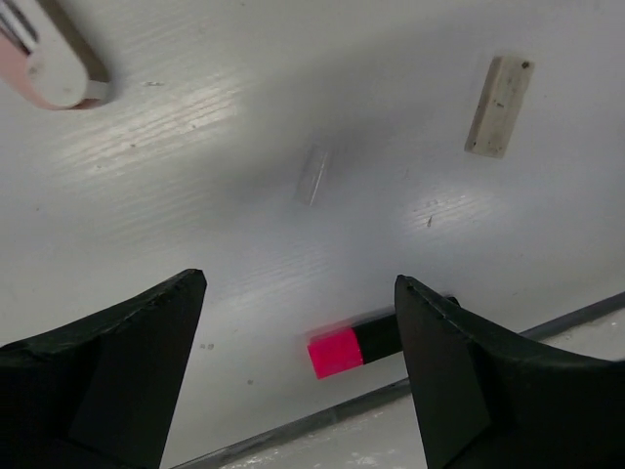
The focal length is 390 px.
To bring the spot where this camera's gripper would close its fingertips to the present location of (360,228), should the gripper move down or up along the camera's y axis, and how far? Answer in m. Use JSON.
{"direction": "up", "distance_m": 0.023}

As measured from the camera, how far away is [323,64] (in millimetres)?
205

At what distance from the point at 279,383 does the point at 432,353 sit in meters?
0.186

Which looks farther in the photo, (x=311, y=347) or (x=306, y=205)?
(x=311, y=347)

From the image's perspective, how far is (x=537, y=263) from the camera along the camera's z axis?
10.32 inches

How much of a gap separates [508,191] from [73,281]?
0.272 m

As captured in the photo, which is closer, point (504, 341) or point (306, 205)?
point (504, 341)

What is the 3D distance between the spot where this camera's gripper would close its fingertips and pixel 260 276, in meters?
0.093

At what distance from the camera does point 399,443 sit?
0.959 feet

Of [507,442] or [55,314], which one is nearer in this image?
[507,442]

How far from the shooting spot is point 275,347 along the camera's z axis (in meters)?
0.256

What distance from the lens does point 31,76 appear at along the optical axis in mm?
169

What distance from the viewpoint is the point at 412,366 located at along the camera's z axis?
0.121 m

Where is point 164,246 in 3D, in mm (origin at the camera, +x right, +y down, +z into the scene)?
(-87, 5, 225)

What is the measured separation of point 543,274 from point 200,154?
24.0cm

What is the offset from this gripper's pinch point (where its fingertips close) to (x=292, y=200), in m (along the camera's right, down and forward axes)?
(-0.006, -0.039, 0.077)

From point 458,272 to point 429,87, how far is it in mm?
120

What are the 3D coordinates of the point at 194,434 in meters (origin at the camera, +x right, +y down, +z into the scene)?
(-0.084, 0.139, 0.270)

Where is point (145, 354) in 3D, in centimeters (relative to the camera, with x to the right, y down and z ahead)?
(-4.4, 3.0, 10.0)

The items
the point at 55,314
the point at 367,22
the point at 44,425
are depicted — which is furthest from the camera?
the point at 55,314

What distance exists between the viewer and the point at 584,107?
23.1cm

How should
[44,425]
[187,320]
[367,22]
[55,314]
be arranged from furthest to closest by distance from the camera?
[55,314] > [367,22] > [187,320] > [44,425]

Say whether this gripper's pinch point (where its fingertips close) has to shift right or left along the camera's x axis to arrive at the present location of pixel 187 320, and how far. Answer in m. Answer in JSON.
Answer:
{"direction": "left", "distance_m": 0.037}

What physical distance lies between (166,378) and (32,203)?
0.157 metres

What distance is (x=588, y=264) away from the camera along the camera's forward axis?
0.879ft

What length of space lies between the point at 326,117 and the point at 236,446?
0.778ft

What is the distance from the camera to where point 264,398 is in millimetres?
268
